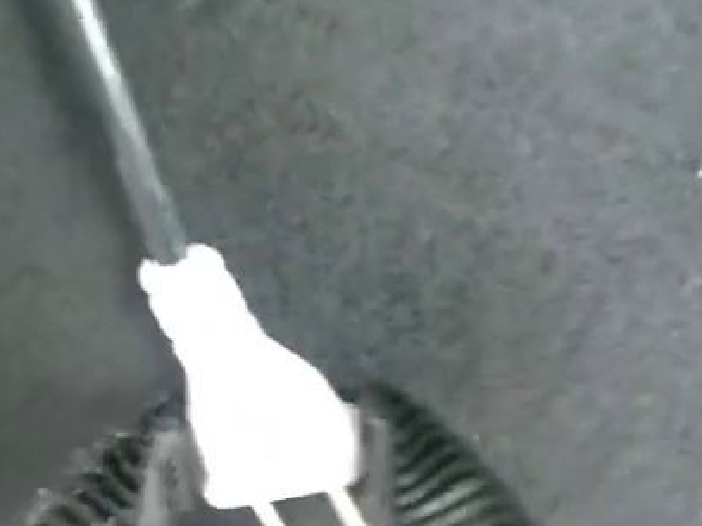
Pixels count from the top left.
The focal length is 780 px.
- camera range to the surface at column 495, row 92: 10 cm
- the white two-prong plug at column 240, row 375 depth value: 11 cm
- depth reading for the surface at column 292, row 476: 11 cm
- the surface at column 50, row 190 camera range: 10 cm
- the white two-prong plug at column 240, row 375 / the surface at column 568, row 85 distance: 6 cm
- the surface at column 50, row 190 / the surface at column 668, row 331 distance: 9 cm
